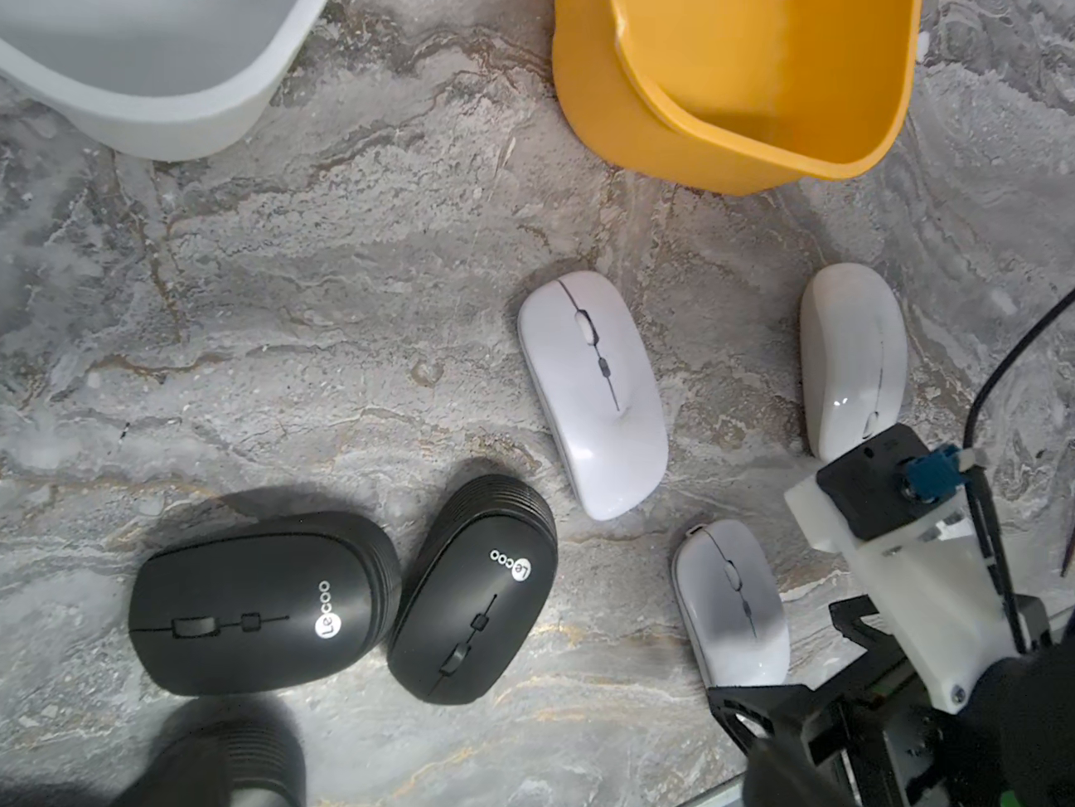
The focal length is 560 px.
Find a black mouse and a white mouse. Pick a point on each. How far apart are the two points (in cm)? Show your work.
Black mouse: at (476, 590), depth ≈ 23.0 cm
White mouse: at (582, 345), depth ≈ 24.7 cm
Difference in the image plane ≈ 10.9 cm
Depth difference = 24.7 - 23.0 = 1.7 cm
Total distance = √(difference in the image plane² + depth difference²) = √(10.9² + 1.7²) = 11.0 cm
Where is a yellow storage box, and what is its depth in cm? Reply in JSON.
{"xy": [725, 89], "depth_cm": 29.2}
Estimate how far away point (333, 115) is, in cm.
22.2
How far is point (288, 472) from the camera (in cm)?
22.7
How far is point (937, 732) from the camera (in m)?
0.209
